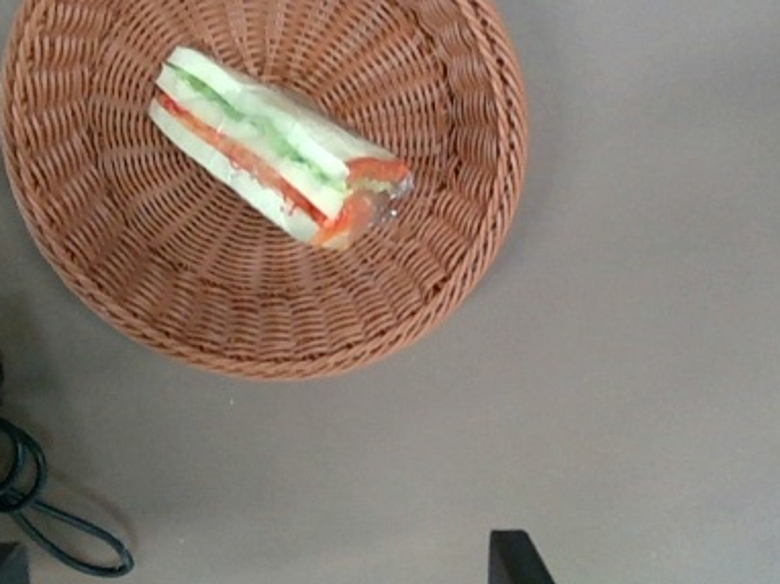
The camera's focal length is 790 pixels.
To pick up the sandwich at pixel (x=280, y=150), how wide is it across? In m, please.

It measures about 0.062 m.

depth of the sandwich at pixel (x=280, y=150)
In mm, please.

401 mm, roughly.

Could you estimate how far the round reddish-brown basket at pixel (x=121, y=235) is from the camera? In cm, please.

The camera is 50.1 cm from the round reddish-brown basket at pixel (x=121, y=235).

